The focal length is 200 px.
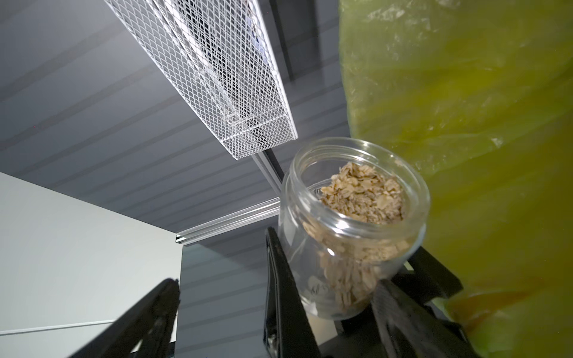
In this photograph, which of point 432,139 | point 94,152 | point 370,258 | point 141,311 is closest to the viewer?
point 141,311

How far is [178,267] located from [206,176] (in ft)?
1.374

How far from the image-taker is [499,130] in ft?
0.559

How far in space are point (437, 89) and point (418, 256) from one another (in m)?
0.142

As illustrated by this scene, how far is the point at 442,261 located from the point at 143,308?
0.727ft

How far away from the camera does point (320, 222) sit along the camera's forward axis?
9.4 cm

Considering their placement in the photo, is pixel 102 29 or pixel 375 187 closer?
pixel 375 187

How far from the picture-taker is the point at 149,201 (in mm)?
592

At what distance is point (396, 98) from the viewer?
19.0cm

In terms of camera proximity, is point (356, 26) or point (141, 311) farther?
point (356, 26)

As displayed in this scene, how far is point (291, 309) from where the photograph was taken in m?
0.101

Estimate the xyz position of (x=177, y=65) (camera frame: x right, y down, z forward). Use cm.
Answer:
(-9.4, -9.7, 18.9)

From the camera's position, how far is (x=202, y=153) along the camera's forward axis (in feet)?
1.569

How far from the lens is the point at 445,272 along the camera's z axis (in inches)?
4.79

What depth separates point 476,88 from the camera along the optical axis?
0.170m

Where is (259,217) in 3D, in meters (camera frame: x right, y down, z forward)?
(-0.066, 0.141, 0.736)

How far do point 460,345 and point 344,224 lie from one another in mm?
48
